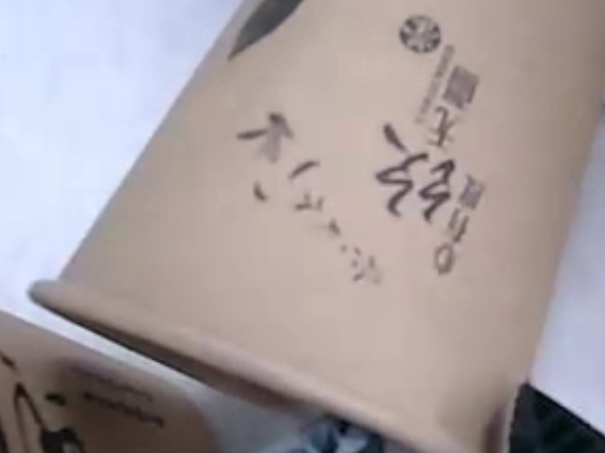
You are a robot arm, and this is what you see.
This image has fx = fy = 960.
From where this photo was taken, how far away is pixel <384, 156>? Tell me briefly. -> Roughly 0.117 m from the viewpoint.
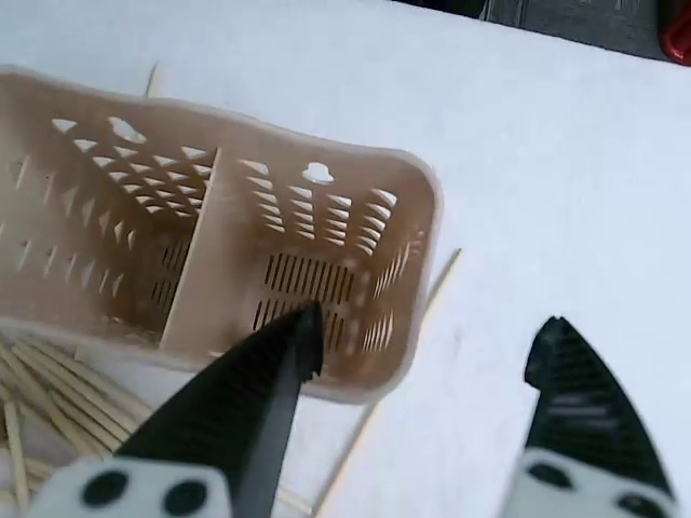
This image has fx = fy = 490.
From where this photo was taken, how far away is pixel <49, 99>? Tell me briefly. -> Roughly 0.163 m from the viewpoint.
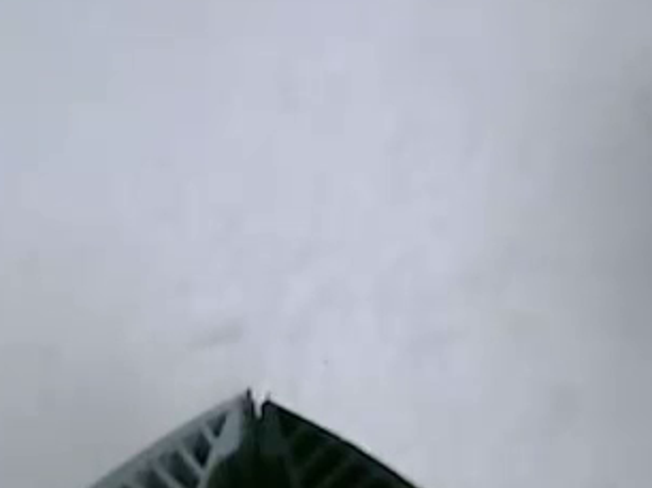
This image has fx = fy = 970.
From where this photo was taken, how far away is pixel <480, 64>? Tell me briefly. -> Roughly 0.231 m from the viewpoint.
